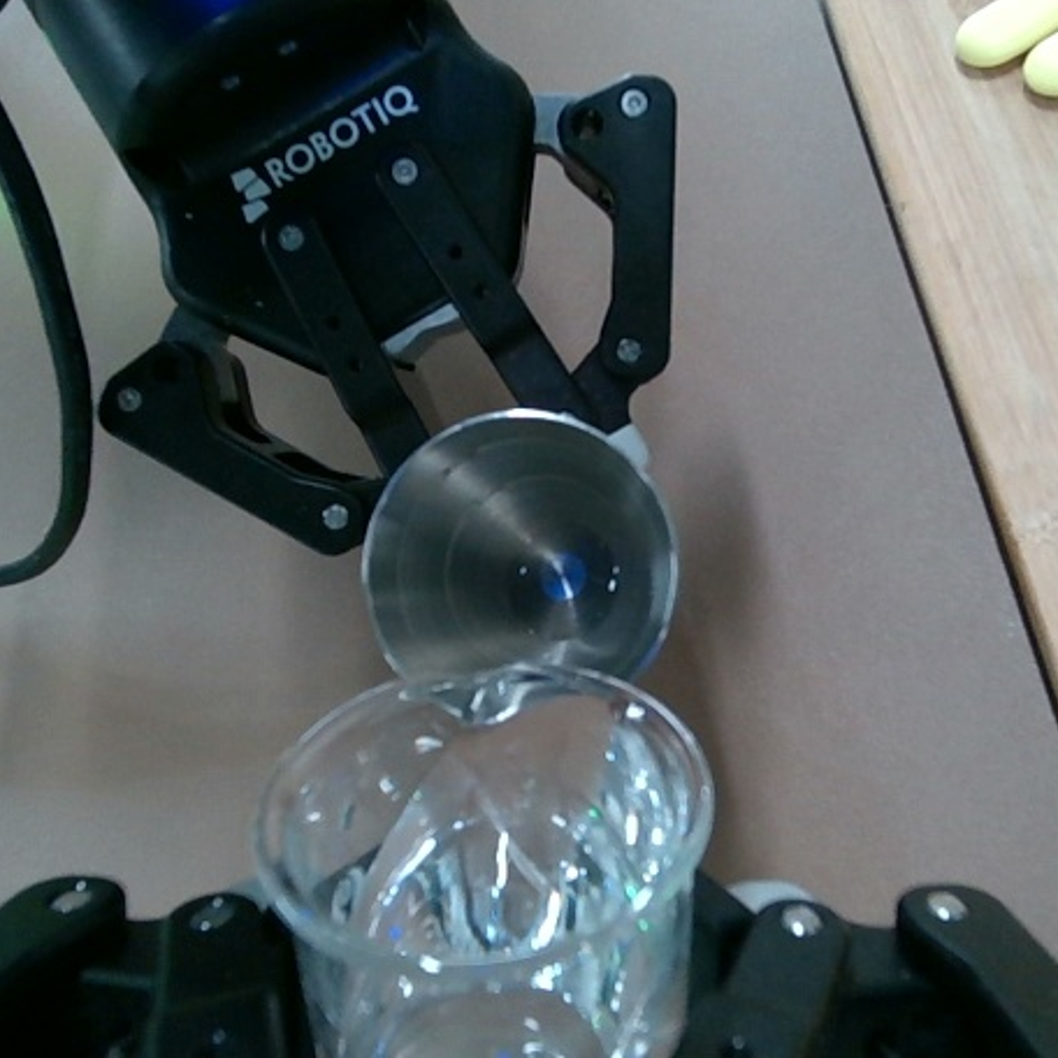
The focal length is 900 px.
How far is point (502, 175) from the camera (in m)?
0.187
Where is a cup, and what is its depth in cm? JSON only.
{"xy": [481, 843], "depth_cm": 13.2}
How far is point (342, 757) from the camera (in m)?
0.138
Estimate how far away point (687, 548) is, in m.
0.283
